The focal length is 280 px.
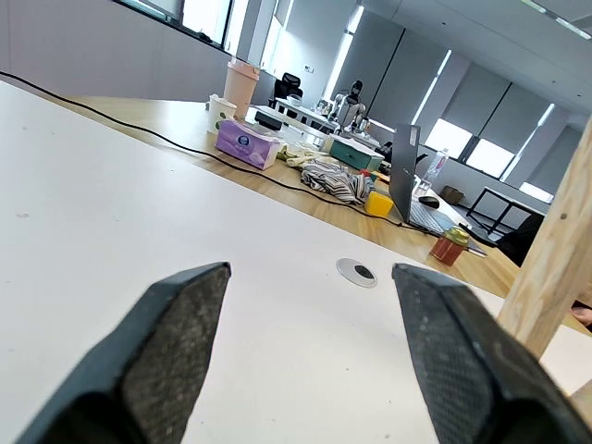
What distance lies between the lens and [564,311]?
181 millimetres

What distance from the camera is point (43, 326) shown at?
0.163 meters

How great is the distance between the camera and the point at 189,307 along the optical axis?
7.0 centimetres

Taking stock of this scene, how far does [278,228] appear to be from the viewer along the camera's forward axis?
0.390 m

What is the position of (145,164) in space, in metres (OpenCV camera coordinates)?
(-0.226, -0.114, 0.397)

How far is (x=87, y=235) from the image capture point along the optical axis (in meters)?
0.239

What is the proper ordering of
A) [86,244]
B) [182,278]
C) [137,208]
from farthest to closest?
1. [137,208]
2. [86,244]
3. [182,278]

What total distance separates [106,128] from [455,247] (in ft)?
2.171

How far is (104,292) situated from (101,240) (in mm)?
66

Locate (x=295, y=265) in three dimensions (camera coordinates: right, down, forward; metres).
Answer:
(-0.011, 0.025, 0.327)

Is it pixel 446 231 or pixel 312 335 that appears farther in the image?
pixel 446 231

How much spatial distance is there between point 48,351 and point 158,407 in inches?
5.83

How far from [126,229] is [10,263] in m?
0.086

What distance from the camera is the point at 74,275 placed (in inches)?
7.90

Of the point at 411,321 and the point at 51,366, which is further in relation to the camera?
the point at 51,366

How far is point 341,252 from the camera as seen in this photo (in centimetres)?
40.4

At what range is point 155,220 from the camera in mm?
293

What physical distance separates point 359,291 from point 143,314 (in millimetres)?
293

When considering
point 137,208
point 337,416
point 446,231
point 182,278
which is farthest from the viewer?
point 446,231

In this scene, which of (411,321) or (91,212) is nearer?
(411,321)

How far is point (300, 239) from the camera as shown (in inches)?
15.27

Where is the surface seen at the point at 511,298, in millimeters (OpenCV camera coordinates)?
(155, 40, 212)

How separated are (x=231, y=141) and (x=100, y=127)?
25.5cm
